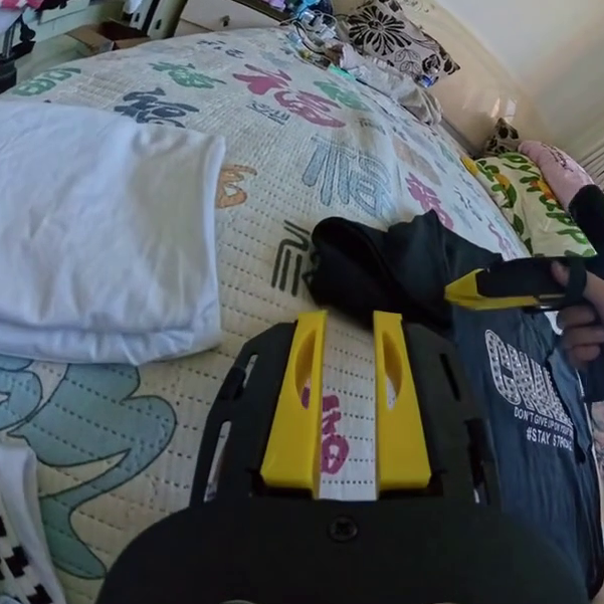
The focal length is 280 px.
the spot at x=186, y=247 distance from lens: 13.4 cm.
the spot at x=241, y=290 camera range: 18.0 cm.
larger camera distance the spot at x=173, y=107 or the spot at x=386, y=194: The spot at x=386, y=194.
